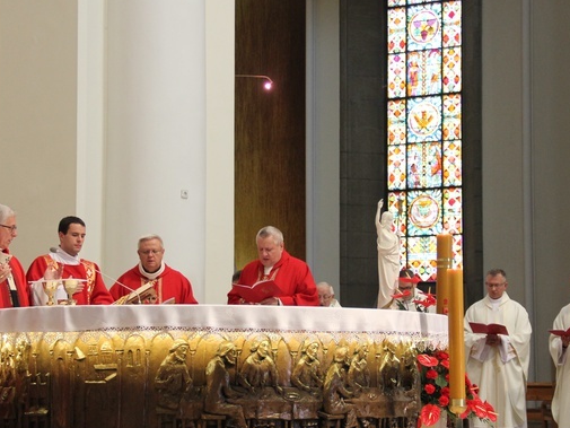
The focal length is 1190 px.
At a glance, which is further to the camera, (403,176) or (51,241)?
(403,176)

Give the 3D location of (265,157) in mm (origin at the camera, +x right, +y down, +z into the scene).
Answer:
(-282, -829, 17499)

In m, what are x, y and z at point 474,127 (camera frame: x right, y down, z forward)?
(2.52, -1.15, 15.83)

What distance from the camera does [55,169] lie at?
9171 millimetres

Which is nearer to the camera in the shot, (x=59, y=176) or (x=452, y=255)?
(x=452, y=255)

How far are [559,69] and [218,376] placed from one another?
33.7 feet

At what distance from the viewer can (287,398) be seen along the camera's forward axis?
596 centimetres

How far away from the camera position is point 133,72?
8932mm

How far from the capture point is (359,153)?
1658cm

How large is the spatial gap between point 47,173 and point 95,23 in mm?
1229

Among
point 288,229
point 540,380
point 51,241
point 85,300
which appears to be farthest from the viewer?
point 288,229

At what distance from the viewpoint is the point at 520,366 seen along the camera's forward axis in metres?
10.5

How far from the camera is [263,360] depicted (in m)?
5.93

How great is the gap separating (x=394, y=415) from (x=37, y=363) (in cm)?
191

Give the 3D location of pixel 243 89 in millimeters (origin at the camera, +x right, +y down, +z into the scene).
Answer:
(-611, -1816, 17420)

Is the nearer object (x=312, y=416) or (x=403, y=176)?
(x=312, y=416)

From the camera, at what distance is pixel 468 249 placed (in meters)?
15.7

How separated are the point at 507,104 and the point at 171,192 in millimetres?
7804

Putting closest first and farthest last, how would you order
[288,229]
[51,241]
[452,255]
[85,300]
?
[452,255] < [85,300] < [51,241] < [288,229]

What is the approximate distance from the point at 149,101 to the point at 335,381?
11.5 ft

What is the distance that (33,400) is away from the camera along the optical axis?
6.18 m

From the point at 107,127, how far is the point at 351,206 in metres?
7.68

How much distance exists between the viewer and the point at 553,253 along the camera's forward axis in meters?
14.9
